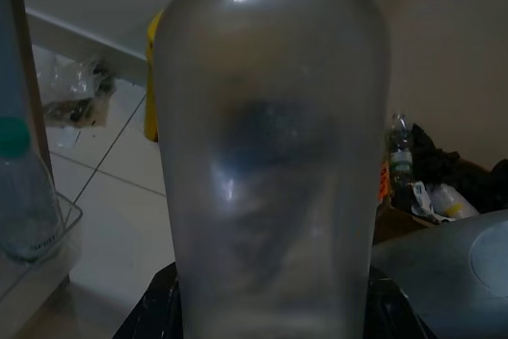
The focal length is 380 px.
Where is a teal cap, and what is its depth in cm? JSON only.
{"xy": [6, 134], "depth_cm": 29.0}
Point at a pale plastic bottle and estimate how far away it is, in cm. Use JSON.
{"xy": [273, 76], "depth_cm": 6.5}
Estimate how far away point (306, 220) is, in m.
0.073
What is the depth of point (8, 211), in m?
0.338
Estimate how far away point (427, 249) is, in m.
0.273
